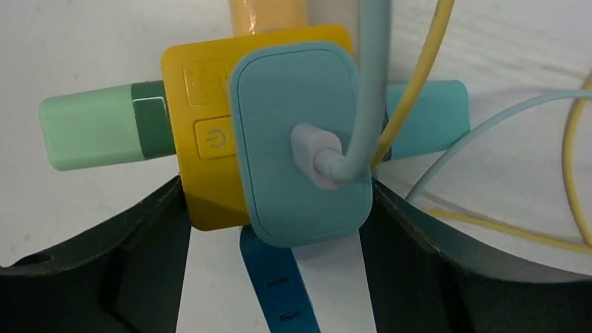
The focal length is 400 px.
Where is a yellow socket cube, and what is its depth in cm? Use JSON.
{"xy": [209, 141], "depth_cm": 12.3}
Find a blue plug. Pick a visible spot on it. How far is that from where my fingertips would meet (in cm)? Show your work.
Where the fingertips would meet: pixel (276, 185), depth ≈ 14.9 cm
Blue plug: pixel (276, 293), depth ≈ 13.9 cm
Ahead = object depth - fingertip depth = 13.9 - 14.9 = -1.0 cm
Right of the fingertips ≈ 0.0 cm
Down from the fingertips ≈ 3.6 cm
Distance = √(ahead² + right² + down²) = √((-1.0)² + 0.0² + 3.6²) = 3.7 cm
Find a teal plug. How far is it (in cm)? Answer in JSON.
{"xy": [298, 141], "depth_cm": 10.6}
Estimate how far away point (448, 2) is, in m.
0.171
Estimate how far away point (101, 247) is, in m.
0.081
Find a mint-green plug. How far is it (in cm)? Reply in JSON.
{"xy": [97, 131], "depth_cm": 13.5}
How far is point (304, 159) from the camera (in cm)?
10.4
